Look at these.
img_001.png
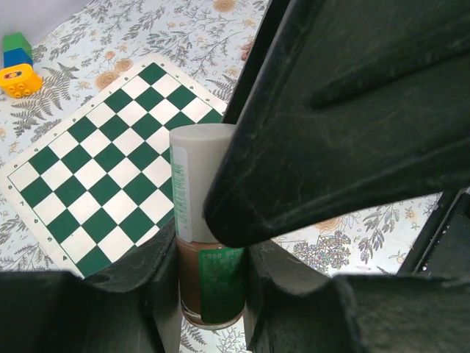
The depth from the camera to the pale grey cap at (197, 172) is 85 millimetres.
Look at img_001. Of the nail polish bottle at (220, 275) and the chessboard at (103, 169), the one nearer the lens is the nail polish bottle.
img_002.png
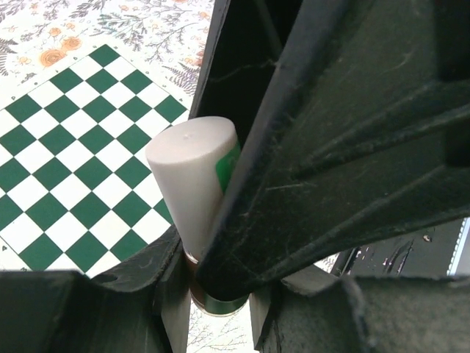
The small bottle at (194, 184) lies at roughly 73 millimetres from the camera.
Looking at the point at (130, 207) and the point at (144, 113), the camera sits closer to the point at (130, 207).
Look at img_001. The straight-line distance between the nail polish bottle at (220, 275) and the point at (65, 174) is 437 millimetres.
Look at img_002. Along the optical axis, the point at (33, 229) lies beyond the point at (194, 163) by 304 millimetres.
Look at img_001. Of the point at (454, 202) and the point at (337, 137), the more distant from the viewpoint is the point at (454, 202).
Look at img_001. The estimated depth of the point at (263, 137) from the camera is 66 millimetres.
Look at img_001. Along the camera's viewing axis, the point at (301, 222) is 69 millimetres out.
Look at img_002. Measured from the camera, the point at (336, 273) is 418 millimetres away.
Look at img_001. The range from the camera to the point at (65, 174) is 456 millimetres.
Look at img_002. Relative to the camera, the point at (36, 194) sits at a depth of 392 millimetres.
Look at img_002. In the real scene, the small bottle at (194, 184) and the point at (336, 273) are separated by 393 millimetres, point to point.
